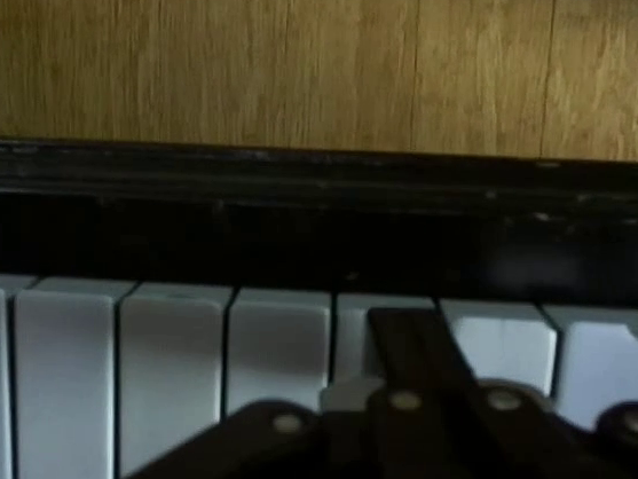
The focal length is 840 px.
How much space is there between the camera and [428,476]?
0.10m

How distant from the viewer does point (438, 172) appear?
0.694 ft

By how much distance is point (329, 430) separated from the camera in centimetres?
12.8

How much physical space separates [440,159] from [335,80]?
2.269ft

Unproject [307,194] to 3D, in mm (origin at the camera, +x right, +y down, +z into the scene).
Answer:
(-3, -10, 196)

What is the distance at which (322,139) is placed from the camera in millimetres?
907

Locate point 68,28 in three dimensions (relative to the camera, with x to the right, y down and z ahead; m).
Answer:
(-0.268, -0.226, 0.887)

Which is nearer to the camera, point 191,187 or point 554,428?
point 554,428

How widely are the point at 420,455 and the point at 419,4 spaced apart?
831mm

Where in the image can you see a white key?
[354,334]

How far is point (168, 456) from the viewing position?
11.0cm

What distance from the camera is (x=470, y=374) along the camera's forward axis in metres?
0.14

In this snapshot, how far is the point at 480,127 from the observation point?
0.91 meters

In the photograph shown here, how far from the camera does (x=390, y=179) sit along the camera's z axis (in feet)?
0.67

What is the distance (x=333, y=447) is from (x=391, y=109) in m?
0.80

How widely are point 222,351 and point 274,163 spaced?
5.6 centimetres

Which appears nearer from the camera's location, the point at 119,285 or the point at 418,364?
the point at 418,364

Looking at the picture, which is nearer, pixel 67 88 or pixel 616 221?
pixel 616 221
